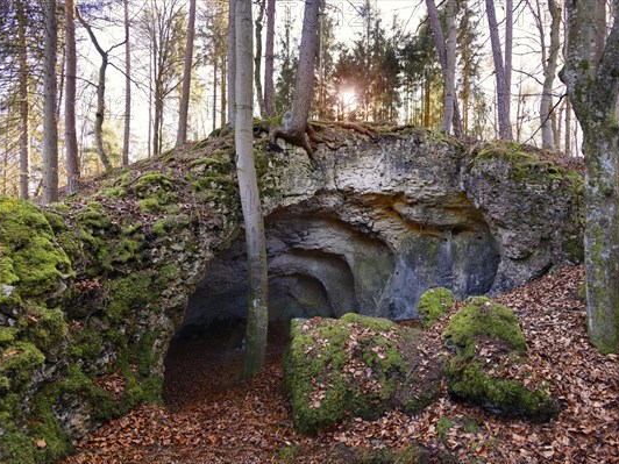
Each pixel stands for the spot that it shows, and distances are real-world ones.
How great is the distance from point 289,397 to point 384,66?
46.7 ft

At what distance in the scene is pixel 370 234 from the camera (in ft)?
38.0

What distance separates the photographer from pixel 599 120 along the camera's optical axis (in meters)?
5.20

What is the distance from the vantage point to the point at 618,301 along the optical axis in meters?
5.35

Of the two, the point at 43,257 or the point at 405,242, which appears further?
the point at 405,242

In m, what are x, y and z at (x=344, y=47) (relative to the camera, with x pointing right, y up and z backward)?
(1.58, 8.18, -17.24)

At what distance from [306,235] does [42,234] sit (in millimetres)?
7140

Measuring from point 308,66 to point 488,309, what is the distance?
6.11 m

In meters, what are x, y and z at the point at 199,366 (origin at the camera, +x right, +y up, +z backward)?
(-2.95, -3.63, -10.61)

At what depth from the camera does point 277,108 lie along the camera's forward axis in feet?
55.5

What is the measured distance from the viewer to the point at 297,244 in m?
11.6

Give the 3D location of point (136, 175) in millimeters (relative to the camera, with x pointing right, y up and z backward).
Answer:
(-3627, 1197, -8333)

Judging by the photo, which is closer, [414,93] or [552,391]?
[552,391]

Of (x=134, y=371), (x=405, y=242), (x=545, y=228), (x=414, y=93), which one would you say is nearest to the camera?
(x=134, y=371)

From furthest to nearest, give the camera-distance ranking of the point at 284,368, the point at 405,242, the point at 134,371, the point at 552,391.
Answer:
the point at 405,242 > the point at 284,368 > the point at 134,371 > the point at 552,391

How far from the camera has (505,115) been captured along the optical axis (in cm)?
1133

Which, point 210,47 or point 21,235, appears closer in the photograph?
point 21,235

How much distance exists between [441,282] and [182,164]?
767cm

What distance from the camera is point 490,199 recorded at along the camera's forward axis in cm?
940

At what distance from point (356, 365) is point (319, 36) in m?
14.1

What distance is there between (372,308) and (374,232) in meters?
2.36

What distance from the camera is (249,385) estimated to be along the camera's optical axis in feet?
25.2

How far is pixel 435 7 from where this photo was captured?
11.5 metres
